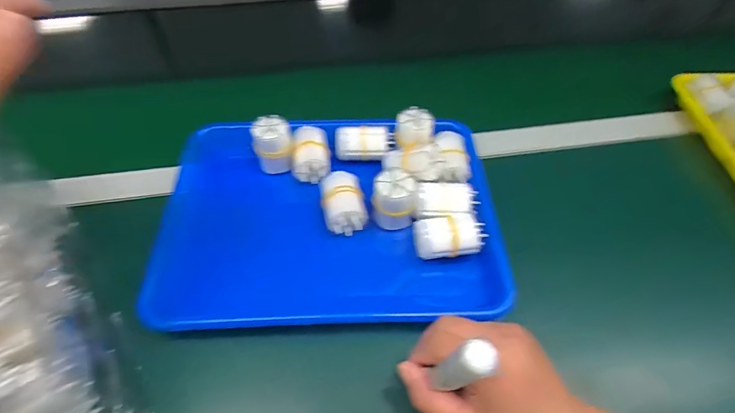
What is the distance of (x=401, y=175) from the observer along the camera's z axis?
0.389 meters

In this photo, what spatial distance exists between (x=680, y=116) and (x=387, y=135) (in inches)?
16.05

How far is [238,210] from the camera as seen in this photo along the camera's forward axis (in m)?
0.437

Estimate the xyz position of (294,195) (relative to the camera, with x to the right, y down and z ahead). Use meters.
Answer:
(-0.084, -0.013, 0.459)

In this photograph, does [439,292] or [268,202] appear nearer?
[439,292]

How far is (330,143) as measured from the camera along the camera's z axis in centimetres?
45.5

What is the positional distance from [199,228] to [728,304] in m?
0.854

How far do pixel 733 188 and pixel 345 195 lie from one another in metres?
0.470

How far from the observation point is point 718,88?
0.508 metres

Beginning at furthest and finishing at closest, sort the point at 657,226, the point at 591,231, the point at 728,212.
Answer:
1. the point at 591,231
2. the point at 657,226
3. the point at 728,212

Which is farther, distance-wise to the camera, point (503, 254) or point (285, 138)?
point (285, 138)

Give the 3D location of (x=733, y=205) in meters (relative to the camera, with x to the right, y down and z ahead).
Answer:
(0.435, -0.001, 0.472)

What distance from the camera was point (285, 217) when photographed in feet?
1.482

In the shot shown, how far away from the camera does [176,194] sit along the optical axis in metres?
0.410

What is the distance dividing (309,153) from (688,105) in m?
0.507

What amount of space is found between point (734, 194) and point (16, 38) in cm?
68.7

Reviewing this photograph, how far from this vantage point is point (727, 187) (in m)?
0.483

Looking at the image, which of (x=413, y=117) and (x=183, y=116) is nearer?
(x=413, y=117)

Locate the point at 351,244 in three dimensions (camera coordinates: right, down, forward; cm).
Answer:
(-1.9, 4.4, 45.3)

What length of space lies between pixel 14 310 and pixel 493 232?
1.285 feet

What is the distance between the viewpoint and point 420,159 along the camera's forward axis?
0.413 metres

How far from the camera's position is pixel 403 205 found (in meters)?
0.397

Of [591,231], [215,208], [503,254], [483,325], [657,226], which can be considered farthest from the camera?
[591,231]
